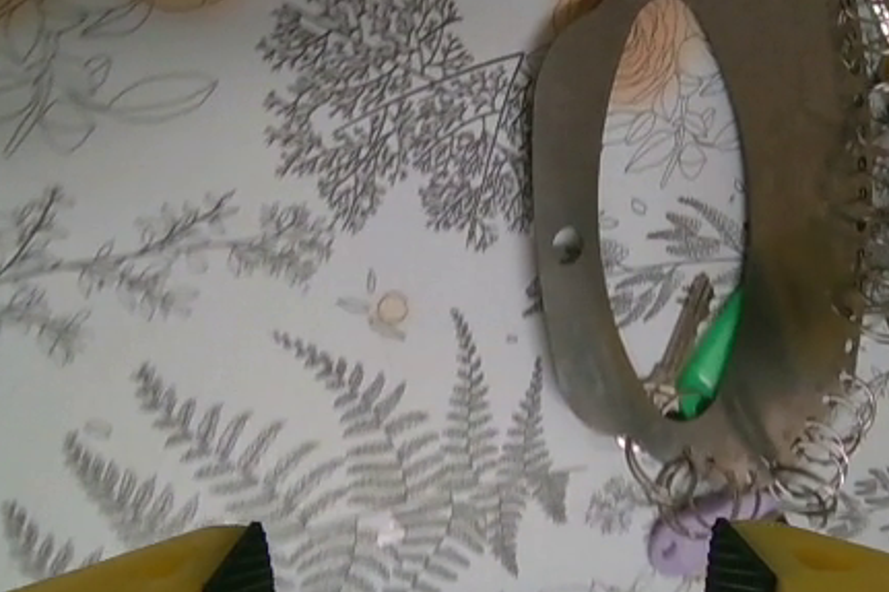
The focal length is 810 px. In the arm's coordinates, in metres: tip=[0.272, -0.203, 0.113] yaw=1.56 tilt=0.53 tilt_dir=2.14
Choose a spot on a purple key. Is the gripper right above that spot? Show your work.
Purple key: at (677, 553)
Going straight down, the gripper lands at: (292, 354)
Error right in the image ≈ 0.113 m
Error up in the image ≈ -0.079 m
Image right, in the arm's axes = (cos(yaw), sin(yaw)) = (cos(1.56), sin(1.56)) = (0.011, 1.000)
Image up, in the arm's axes = (-sin(yaw), cos(yaw)) = (-1.000, 0.011)
Move = error right * image right + error up * image up = 0.113 * (0.011, 1.000) + (-0.079) * (-1.000, 0.011) = (0.080, 0.112) m
New position = tip + move = (0.272, -0.203) + (0.080, 0.112) = (0.352, -0.091) m
Length of the move = sqrt(0.080^2 + 0.112^2) = 0.138 m
Lined up (within 0.02 m)? 0.138 >= 0.02, so no
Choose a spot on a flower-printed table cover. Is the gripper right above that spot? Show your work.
Flower-printed table cover: at (176, 46)
Going straight down, the gripper lands at: (292, 354)
Error right in the image ≈ -0.020 m
Error up in the image ≈ 0.068 m
Image right, in the arm's axes = (cos(yaw), sin(yaw)) = (cos(1.56), sin(1.56)) = (0.011, 1.000)
Image up, in the arm's axes = (-sin(yaw), cos(yaw)) = (-1.000, 0.011)
Move = error right * image right + error up * image up = -0.020 * (0.011, 1.000) + 0.068 * (-1.000, 0.011) = (-0.068, -0.019) m
New position = tip + move = (0.272, -0.203) + (-0.068, -0.019) = (0.204, -0.222) m
Length of the move = sqrt((-0.068)^2 + (-0.019)^2) = 0.071 m
Lined up (within 0.02 m)? 0.071 >= 0.02, so no
